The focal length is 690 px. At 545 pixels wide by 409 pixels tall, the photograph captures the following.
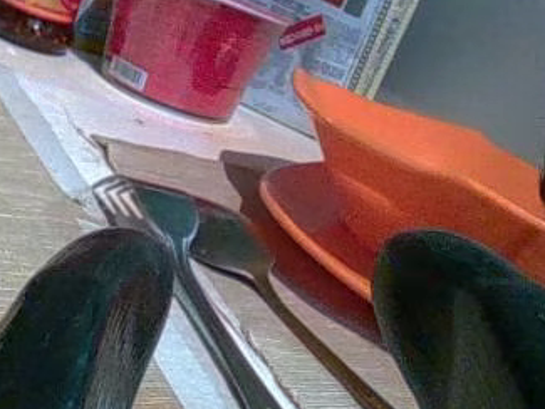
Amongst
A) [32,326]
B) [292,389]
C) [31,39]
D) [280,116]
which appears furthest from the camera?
[280,116]

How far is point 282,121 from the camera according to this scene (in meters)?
0.570

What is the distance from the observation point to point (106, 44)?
46.3cm

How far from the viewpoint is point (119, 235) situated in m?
0.094

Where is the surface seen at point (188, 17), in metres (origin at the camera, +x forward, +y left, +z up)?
(0.427, 0.054, 0.119)

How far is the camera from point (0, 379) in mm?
62

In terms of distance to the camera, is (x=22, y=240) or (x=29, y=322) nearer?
(x=29, y=322)

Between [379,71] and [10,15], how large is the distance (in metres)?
0.292

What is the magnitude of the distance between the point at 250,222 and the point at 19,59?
0.206m

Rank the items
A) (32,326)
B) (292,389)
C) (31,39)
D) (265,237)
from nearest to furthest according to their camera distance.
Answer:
(32,326) < (292,389) < (265,237) < (31,39)

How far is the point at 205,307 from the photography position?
22.1 centimetres

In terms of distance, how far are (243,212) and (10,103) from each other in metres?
0.128

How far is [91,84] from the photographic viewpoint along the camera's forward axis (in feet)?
1.432

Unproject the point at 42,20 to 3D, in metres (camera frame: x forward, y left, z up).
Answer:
(0.440, 0.154, 0.122)

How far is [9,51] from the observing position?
1.381ft

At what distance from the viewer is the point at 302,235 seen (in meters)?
0.280

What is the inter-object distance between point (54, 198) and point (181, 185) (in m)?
0.084

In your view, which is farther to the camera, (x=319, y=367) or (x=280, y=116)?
(x=280, y=116)

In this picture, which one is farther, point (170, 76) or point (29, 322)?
point (170, 76)

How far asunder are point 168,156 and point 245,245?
0.349 feet

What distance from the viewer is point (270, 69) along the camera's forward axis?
561mm

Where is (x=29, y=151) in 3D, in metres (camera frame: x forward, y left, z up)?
(0.281, 0.104, 0.022)

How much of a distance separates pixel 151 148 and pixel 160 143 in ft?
0.100
